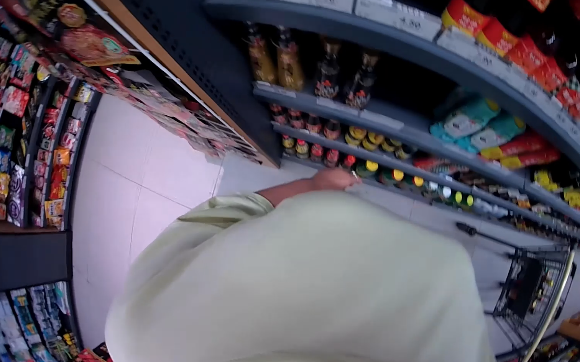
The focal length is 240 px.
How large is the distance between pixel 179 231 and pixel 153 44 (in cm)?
22.8

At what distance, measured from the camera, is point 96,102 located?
1650 mm

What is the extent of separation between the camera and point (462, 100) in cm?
35.9

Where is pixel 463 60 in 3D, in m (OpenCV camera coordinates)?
(0.219, -0.150, 0.208)

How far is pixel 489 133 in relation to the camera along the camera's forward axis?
0.370 meters

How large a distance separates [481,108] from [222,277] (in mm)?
474

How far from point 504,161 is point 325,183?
508 mm

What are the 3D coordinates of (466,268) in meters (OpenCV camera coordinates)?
(0.177, 0.094, 0.176)

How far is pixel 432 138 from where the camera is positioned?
1.660ft

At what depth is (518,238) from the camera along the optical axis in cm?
108.1

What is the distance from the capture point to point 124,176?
1626mm

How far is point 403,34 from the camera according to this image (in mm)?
219

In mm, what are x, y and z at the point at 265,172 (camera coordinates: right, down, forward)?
(-163, -53, 1534)

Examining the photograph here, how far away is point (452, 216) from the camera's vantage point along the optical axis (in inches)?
46.96

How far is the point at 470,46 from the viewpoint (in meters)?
0.179

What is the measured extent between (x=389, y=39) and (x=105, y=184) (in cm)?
226.5
